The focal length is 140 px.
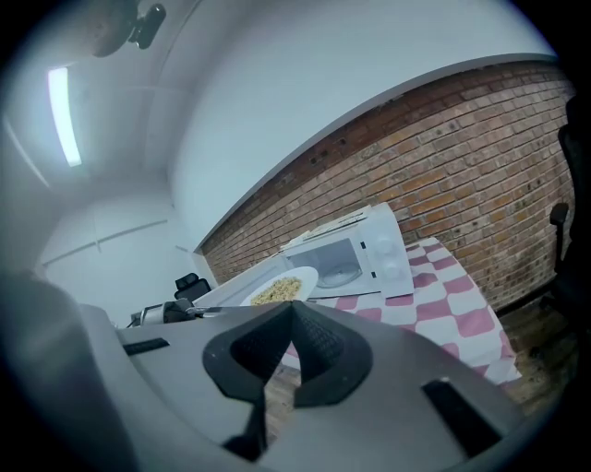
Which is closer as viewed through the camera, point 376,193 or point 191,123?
point 376,193

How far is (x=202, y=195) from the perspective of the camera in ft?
4.219

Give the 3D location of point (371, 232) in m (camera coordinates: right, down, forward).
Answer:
(0.193, -0.003, 0.331)

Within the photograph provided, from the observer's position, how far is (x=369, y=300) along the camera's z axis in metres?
0.388

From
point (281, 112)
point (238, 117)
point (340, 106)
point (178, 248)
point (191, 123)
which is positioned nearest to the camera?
point (340, 106)

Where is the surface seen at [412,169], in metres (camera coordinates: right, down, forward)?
(0.533, -0.297, 0.497)

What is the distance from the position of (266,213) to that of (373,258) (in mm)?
861

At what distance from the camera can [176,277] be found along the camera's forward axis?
1.802 m

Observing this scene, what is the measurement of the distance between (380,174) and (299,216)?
529 mm

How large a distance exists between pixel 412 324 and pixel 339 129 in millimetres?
842

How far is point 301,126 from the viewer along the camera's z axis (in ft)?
1.907

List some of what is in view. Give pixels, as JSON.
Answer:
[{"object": "plate", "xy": [307, 277]}]

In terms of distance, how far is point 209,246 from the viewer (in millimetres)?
1893

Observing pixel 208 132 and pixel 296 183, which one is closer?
pixel 296 183

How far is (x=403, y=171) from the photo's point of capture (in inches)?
20.65

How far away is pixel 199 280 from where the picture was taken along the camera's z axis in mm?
1752

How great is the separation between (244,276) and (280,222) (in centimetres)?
60.9

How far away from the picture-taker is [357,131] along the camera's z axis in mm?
570
